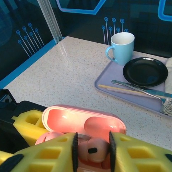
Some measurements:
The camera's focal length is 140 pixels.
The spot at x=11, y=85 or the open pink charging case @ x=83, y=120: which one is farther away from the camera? the spot at x=11, y=85
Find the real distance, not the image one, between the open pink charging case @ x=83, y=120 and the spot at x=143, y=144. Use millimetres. 43 mm
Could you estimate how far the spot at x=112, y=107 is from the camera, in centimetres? 44.4 cm
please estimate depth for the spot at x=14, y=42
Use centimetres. 67.8 cm
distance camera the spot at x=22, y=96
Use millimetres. 565 mm
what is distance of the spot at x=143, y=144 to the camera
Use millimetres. 70 mm
